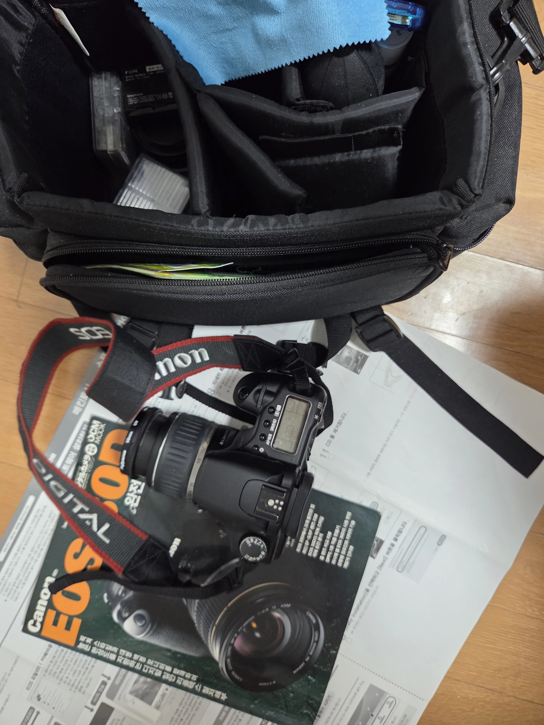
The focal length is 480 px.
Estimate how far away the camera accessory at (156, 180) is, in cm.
37.0
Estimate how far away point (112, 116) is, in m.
0.362
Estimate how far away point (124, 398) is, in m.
0.370
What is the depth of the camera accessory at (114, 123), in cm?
37.3
